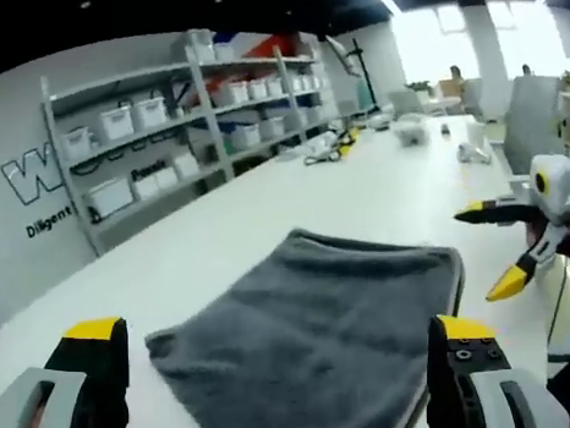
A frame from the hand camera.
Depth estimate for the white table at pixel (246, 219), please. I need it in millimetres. 734 millimetres
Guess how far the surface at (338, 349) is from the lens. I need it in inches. 10.1 inches
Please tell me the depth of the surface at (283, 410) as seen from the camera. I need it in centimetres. 20.0 centimetres
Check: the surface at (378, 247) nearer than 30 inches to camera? Yes
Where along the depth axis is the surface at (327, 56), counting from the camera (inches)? 199.3 inches
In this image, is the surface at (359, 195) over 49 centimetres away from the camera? Yes
